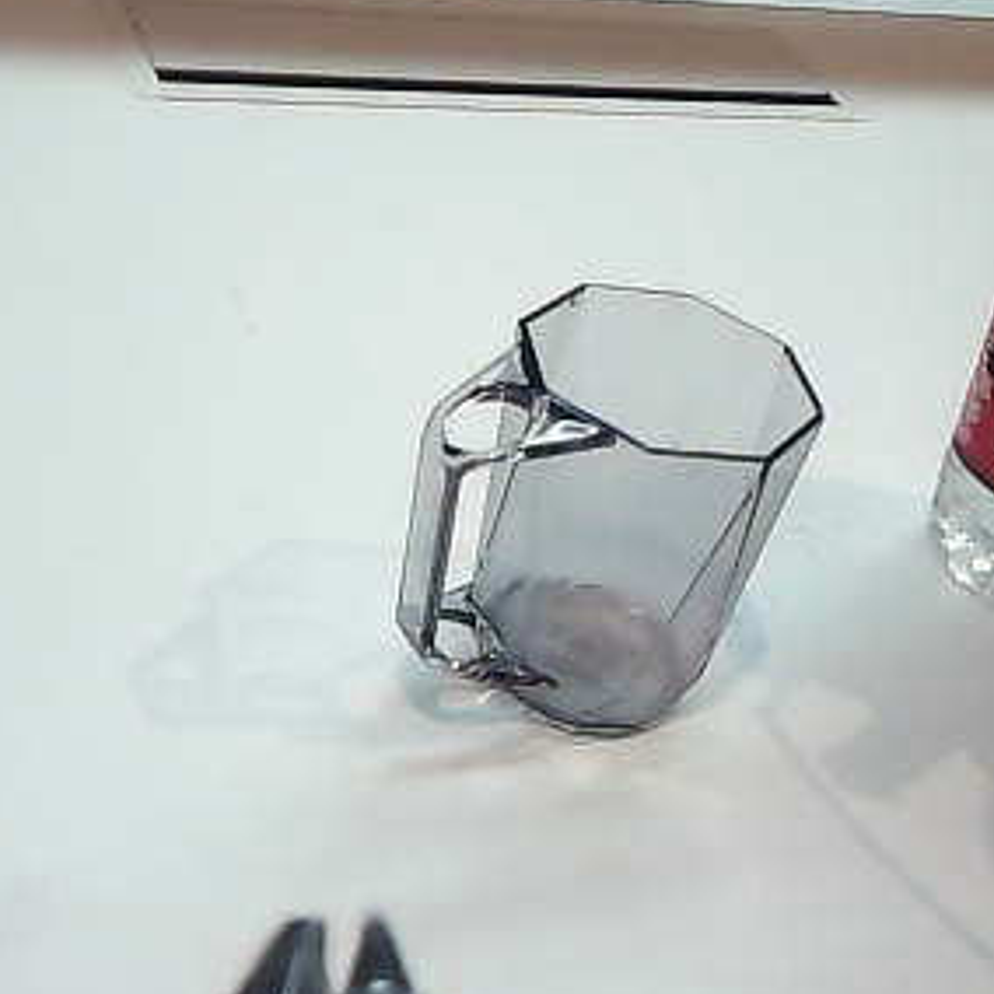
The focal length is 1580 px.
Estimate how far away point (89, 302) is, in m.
0.57
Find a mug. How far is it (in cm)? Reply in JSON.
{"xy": [684, 411], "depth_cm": 44.0}
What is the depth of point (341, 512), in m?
0.50
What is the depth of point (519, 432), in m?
0.40
